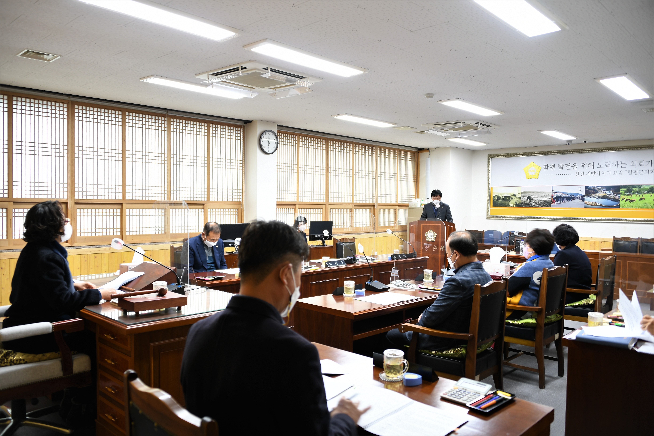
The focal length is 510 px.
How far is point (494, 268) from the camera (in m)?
5.159
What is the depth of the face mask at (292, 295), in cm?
144.0
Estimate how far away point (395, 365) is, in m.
2.049
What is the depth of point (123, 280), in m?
3.329
